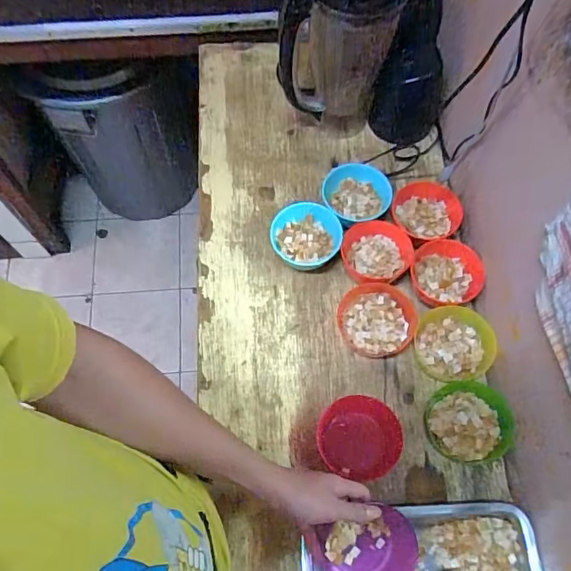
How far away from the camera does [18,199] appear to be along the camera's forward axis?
148.0 centimetres

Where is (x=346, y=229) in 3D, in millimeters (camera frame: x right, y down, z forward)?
(99, -84, 798)

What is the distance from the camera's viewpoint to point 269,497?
474 millimetres

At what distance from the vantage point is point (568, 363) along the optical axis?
50.3 cm

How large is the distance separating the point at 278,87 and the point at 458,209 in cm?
43.8

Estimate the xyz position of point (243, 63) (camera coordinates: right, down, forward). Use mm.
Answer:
(-86, -430, 1020)

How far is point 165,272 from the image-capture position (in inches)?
64.71

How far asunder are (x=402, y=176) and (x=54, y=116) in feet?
3.121

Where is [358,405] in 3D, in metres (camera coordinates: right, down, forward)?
(0.102, 0.172, 0.645)

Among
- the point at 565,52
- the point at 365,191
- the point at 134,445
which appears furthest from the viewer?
the point at 365,191

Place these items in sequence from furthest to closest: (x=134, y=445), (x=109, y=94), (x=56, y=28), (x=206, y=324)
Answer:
(x=109, y=94) > (x=56, y=28) > (x=206, y=324) > (x=134, y=445)

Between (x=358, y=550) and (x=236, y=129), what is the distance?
743 millimetres

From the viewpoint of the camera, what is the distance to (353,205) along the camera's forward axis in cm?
81.7

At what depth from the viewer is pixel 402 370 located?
0.719 metres

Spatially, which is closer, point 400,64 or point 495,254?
point 495,254

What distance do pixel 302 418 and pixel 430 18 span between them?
2.108 feet

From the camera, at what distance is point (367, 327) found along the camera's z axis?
2.352ft

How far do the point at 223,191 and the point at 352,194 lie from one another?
0.230 meters

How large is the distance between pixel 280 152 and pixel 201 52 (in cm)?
28.4

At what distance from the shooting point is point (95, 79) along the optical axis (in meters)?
1.238

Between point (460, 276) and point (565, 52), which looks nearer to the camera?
point (565, 52)

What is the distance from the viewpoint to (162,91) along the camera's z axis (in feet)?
4.204

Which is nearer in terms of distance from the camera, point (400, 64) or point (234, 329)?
point (234, 329)
